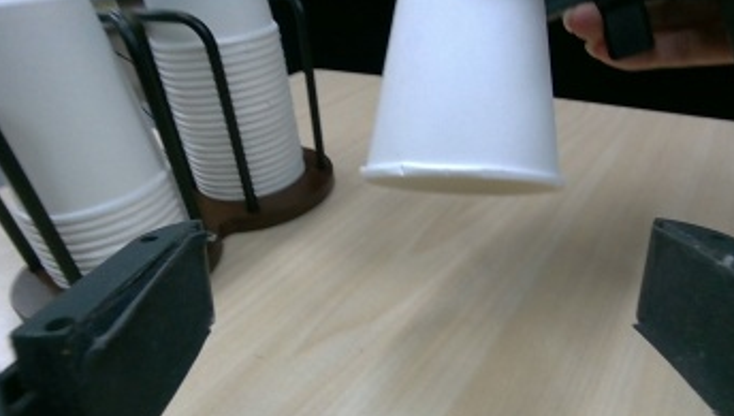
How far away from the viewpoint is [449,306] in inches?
8.71

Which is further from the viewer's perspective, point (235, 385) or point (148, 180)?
point (148, 180)

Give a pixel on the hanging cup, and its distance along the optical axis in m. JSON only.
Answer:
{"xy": [470, 62], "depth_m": 0.149}

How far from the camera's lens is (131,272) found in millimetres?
71

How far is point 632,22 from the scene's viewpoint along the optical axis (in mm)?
196

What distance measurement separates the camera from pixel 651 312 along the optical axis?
0.269 feet

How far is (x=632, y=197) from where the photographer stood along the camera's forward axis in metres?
0.285

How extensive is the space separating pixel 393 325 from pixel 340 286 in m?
0.040

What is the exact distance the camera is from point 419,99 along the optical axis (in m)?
0.154

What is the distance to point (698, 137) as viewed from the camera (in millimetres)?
346

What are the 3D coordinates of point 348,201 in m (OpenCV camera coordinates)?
(-0.012, -0.004, 0.315)

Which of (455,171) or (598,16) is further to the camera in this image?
(598,16)

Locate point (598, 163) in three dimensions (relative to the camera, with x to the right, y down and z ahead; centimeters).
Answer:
(16.8, -3.2, 32.6)

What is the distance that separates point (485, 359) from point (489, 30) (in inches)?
5.11

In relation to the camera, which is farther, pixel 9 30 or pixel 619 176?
pixel 619 176

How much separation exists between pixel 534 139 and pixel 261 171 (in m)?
0.193

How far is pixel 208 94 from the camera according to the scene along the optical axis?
26.7 cm

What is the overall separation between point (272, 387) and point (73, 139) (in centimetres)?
13.7
